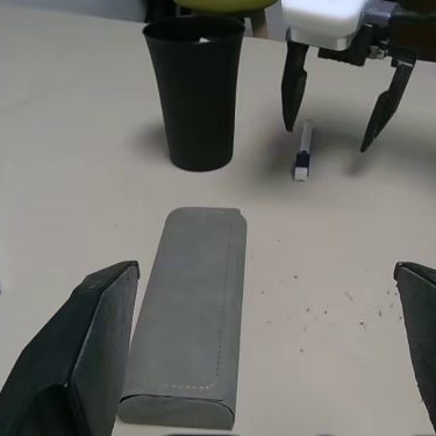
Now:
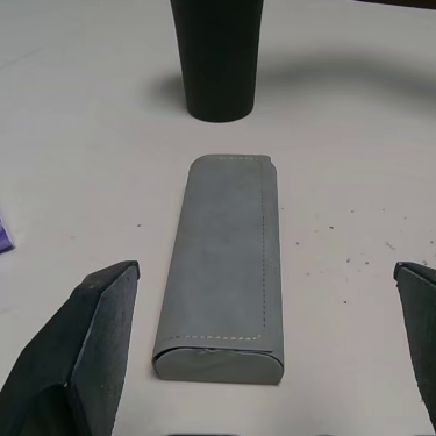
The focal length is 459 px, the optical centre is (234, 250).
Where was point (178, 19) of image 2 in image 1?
[161, 80]
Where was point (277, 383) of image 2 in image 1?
[229, 427]
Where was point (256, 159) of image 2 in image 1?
[226, 213]
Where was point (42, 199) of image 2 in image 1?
[30, 245]
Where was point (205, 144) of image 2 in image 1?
[182, 196]
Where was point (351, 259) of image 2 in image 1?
[311, 309]
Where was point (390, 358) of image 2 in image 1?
[337, 406]
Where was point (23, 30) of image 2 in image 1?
[26, 78]
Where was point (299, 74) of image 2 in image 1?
[280, 125]
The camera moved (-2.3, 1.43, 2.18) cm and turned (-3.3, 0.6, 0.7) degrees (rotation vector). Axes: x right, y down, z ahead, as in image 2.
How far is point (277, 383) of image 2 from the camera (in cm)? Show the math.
Match in image 1: (229, 427)
Lens distortion: small
With the camera's turn undone = (229, 427) rotated by (3.3, -0.6, -0.7) degrees = (226, 397)
Shift in x = 226 - 277 = -51 px
Pixels from centre = 226 - 234 = -8 px
Depth = (focal length × move right - pixels from centre × move ahead) / shift = (459 × (-2.3) - (-8) × 2.18) / (-51) = (-1055.7 - (-17.44)) / (-51) = -1038.26 / (-51) = 20.4 cm
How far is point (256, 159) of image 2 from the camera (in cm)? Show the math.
Match in image 1: (226, 213)
Lens distortion: small
With the camera's turn undone = (226, 213) rotated by (3.3, -0.6, -0.7) degrees = (221, 186)
Shift in x = 221 - 256 = -35 px
Pixels from centre = 221 - 234 = -13 px
Depth = (focal length × move right - pixels from centre × move ahead) / shift = (459 × (-2.3) - (-13) × 2.18) / (-35) = (-1055.7 - (-28.34)) / (-35) = -1027.36 / (-35) = 29.4 cm
